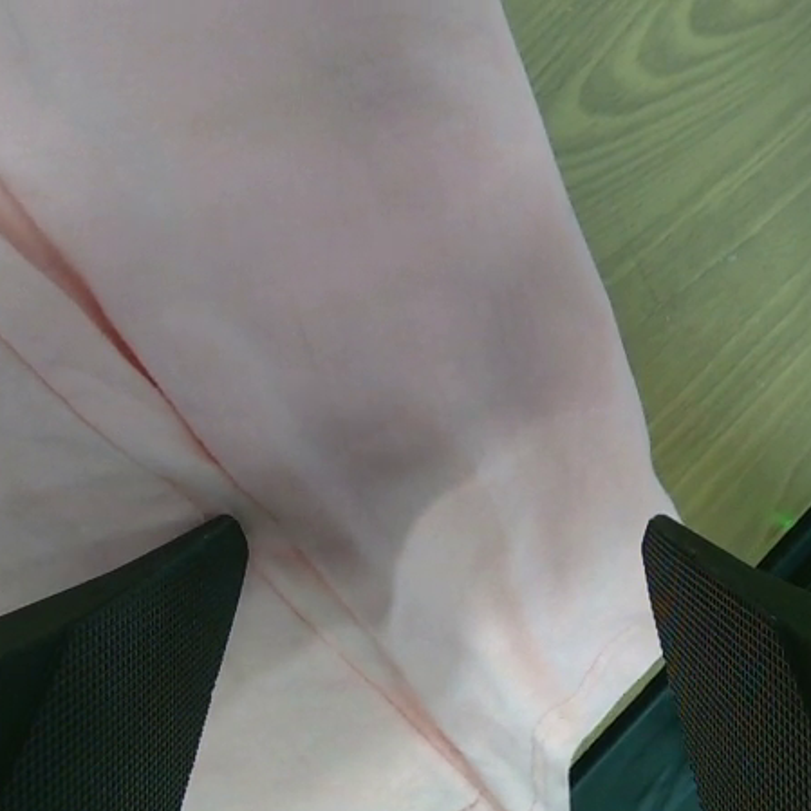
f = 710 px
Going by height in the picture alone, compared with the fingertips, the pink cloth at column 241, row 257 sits higher.
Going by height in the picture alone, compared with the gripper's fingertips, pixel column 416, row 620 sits lower.
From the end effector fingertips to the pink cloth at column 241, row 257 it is 68 mm.
